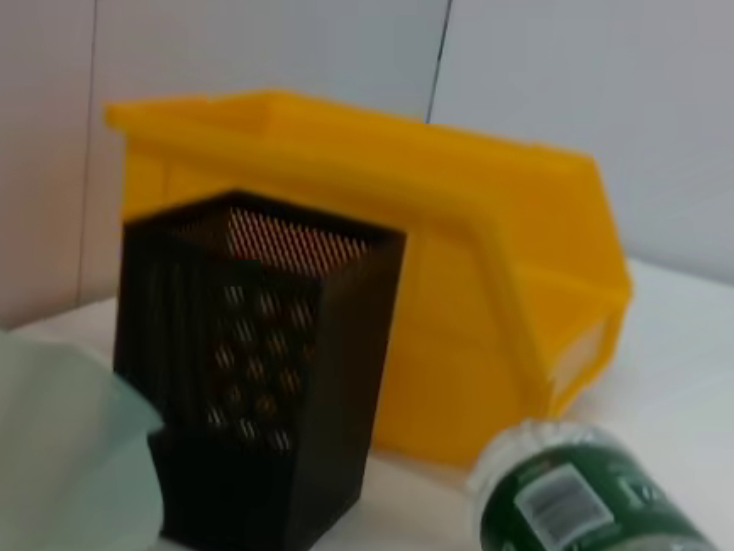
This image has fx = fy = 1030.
What distance separates the pen holder at pixel (256, 384) from the camera?
Options: 0.175 m | 0.320 m
0.320 m
What distance separates the trash can at pixel (451, 297) from the camera?
Options: 0.204 m | 0.053 m | 0.104 m | 0.402 m
0.402 m
What distance separates the point at (453, 282) from the camera?
Options: 0.400 m | 0.223 m
0.400 m
What distance separates the point at (422, 428) from the camera?
Options: 0.869 m | 0.428 m | 1.764 m
0.428 m
What distance separates the point at (656, 261) from the camera?
Options: 0.825 m | 0.514 m
0.825 m
